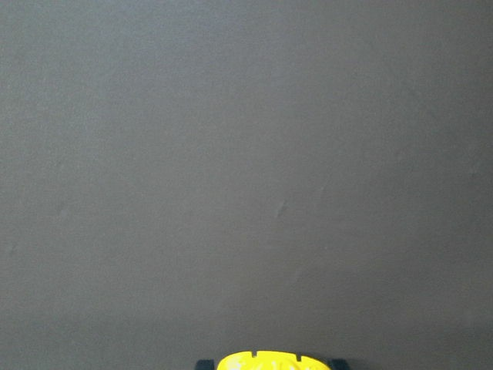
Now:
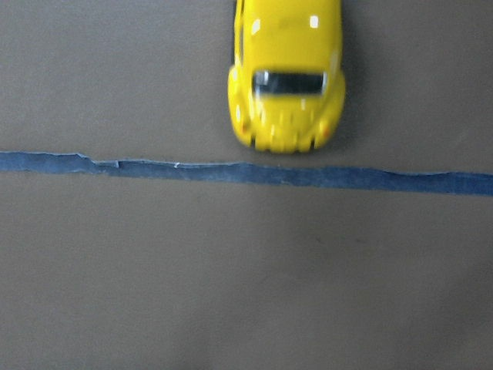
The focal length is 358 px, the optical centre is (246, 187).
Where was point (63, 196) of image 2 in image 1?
out of view
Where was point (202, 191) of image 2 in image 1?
out of view
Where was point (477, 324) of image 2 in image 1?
out of view
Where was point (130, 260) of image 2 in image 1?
out of view
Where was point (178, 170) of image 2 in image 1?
out of view
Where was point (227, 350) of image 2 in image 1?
out of view
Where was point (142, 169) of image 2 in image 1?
out of view
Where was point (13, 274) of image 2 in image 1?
out of view
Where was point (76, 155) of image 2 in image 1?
out of view
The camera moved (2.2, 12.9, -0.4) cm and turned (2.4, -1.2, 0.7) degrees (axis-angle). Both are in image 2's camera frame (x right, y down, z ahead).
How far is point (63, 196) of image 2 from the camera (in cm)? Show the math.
Same point in image 1: out of view, so can't triangulate
Estimated depth ~ 15.7 cm
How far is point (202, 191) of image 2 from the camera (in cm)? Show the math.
Same point in image 1: out of view, so can't triangulate
Estimated depth ~ 15.6 cm
